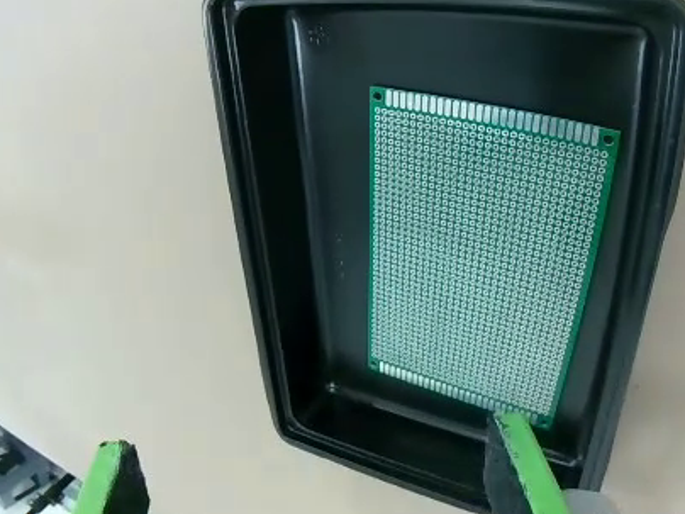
How far is point (x=0, y=141) away from the green bcb at (x=484, y=253) in cm? about 28.8 centimeters
How far away from the viewer does point (x=594, y=445) sit in cm? about 18.2 centimeters
If I'm looking through this camera, how far away is the green bcb at (x=484, y=253) in cm? about 20.3 centimeters
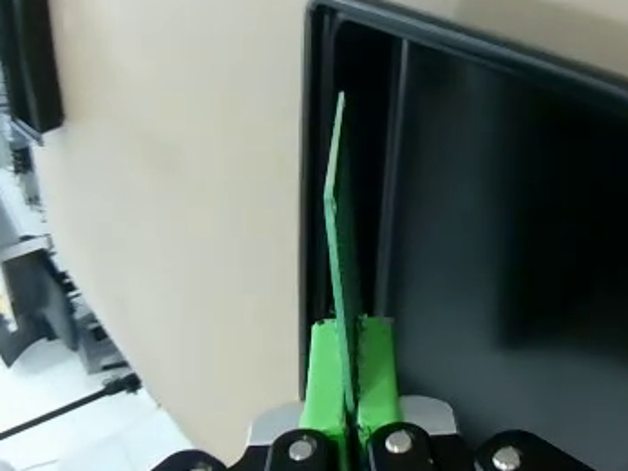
How far is the glossy tray at (x=567, y=270) away from point (x=286, y=269) in cm? about 15.6 centimeters
How far away from the viewer does point (x=400, y=446) sit in cm? about 10.4 centimeters
If I'm looking through this camera, how far away is the glossy tray at (x=567, y=270) in cm? about 17.2 centimeters
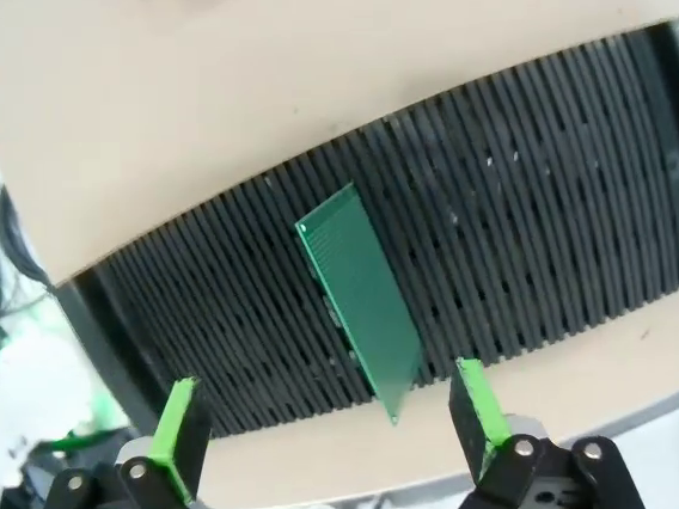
How far is point (x=640, y=363) away from the BCB at (x=359, y=300) in cm? about 24.6 centimeters
How far away from the viewer does the BCB at (x=359, y=300) sit in cm? about 21.8 centimeters
If I'm looking through this camera, how far away is point (x=12, y=335) in cm? about 53.2 centimeters
